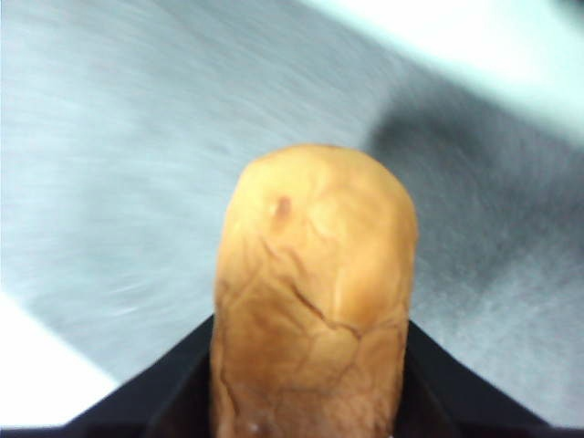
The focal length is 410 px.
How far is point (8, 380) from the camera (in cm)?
24.8
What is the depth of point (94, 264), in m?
0.216
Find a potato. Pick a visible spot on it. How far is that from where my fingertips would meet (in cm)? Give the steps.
Where the fingertips would meet: pixel (302, 316), depth ≈ 12.3 cm
Potato: pixel (315, 260), depth ≈ 8.3 cm
Forward = object depth - fingertip depth = 8.3 - 12.3 = -4.0 cm
Right of the fingertips ≈ 0.2 cm
Down from the fingertips ≈ -2.1 cm
Total distance = √(forward² + right² + down²) = √((-4.0)² + 0.2² + (-2.1)²) = 4.5 cm
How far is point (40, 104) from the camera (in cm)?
21.4
